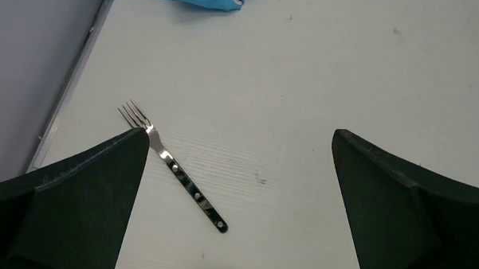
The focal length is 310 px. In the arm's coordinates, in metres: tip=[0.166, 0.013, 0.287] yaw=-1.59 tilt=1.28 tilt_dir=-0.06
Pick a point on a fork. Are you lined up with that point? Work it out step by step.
Fork: pixel (171, 165)
Going straight down, the gripper lands at: (219, 192)
Gap right in the image ≈ -0.065 m
Gap up in the image ≈ 0.032 m
Image right, in the arm's axes = (cos(yaw), sin(yaw)) = (cos(-1.59), sin(-1.59)) = (-0.019, -1.000)
Image up, in the arm's axes = (-sin(yaw), cos(yaw)) = (1.000, -0.019)
Move = gap right × image right + gap up × image up = -0.065 × (-0.019, -1.000) + 0.032 × (1.000, -0.019) = (0.033, 0.064) m
New position = tip + move = (0.166, 0.013) + (0.033, 0.064) = (0.199, 0.077) m
Distance to move = √(0.033² + 0.064²) = 0.072 m
Lined up (within 0.02 m)? 0.072 ≥ 0.02, so no
